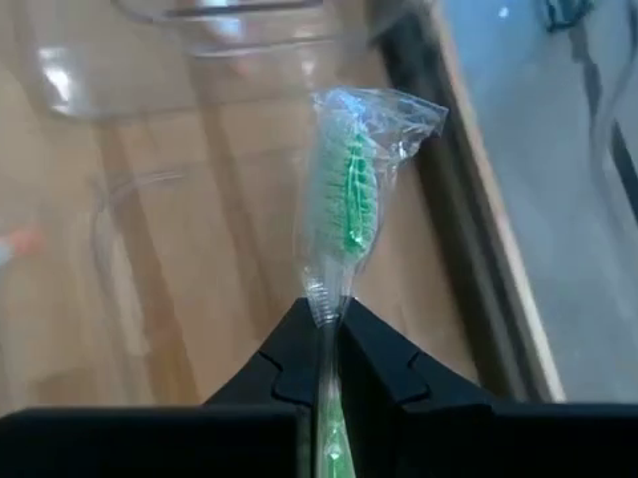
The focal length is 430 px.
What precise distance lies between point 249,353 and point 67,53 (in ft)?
0.466

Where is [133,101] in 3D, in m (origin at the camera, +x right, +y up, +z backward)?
(-0.077, 0.057, -0.172)

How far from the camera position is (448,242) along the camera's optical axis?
201 mm

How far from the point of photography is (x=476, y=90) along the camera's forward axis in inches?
9.07

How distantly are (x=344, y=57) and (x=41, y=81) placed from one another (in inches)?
5.17

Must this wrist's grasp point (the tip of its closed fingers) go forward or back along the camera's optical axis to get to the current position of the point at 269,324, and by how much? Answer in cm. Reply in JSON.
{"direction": "forward", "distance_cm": 6.2}

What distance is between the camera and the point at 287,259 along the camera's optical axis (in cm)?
17.9

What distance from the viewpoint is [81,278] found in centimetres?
15.4

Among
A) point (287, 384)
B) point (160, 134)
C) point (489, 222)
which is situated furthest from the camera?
point (489, 222)

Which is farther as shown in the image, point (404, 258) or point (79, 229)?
point (404, 258)

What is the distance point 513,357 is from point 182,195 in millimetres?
159

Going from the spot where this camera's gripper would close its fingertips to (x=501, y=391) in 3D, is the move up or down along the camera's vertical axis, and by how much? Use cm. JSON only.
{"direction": "down", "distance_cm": 4.9}

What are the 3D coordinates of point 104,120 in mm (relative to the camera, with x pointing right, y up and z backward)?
(-87, 48, -167)

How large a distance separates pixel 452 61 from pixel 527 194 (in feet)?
0.263

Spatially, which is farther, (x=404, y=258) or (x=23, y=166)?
(x=404, y=258)

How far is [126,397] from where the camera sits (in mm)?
151

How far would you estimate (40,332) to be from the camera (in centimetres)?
14.6

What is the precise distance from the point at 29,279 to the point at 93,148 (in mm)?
55

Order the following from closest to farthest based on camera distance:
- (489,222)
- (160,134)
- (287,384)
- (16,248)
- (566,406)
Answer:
1. (566,406)
2. (287,384)
3. (16,248)
4. (160,134)
5. (489,222)

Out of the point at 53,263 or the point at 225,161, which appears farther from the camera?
the point at 225,161

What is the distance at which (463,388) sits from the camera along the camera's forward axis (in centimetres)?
6.3

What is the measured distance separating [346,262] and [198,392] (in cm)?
9.2

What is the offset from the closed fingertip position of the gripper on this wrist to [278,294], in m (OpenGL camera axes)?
(-0.020, -0.004, -0.065)

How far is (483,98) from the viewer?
0.759 ft

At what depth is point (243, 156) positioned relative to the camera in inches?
7.16

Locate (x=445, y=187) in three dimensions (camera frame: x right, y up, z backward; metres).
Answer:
(0.057, 0.023, -0.198)

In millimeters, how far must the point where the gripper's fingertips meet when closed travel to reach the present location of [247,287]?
70
